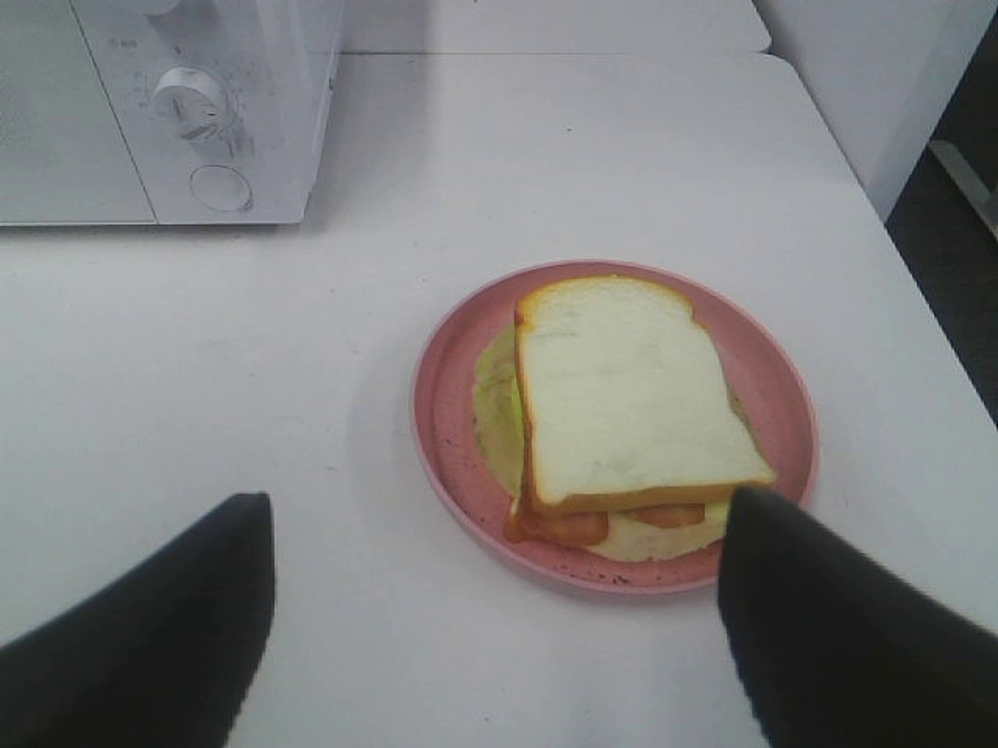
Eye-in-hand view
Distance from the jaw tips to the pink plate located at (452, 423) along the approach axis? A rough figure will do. 28 centimetres.
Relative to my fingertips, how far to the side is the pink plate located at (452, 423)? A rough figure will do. Left: 2 centimetres.
